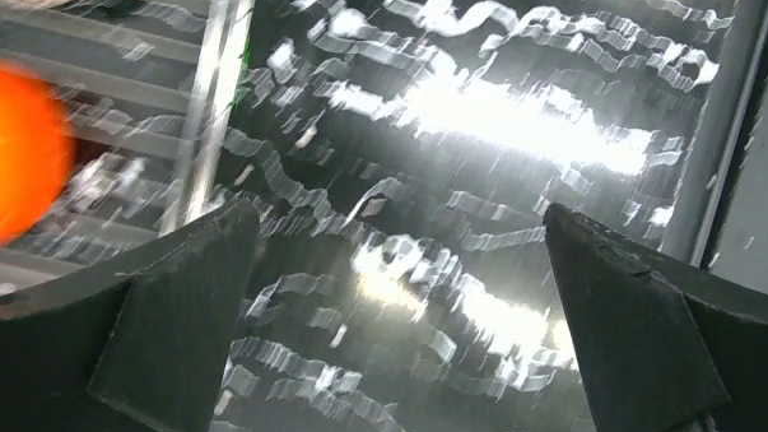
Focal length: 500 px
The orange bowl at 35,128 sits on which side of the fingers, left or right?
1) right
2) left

2

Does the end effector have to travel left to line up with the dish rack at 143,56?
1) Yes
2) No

1

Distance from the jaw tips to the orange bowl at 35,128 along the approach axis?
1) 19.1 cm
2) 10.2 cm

2

